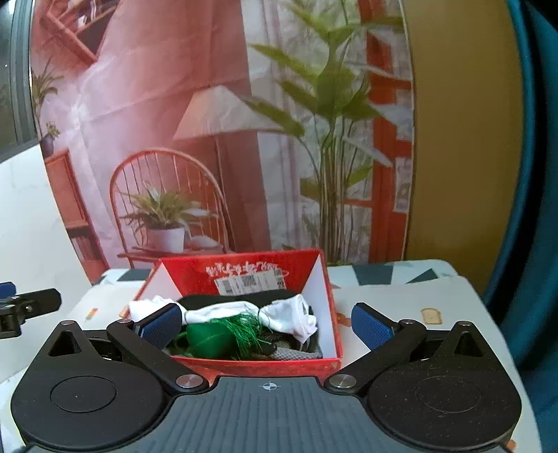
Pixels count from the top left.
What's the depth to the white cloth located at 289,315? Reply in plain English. Around 32.0 centimeters.
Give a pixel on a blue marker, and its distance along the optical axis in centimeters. I can't tell, because I don't see any blue marker.
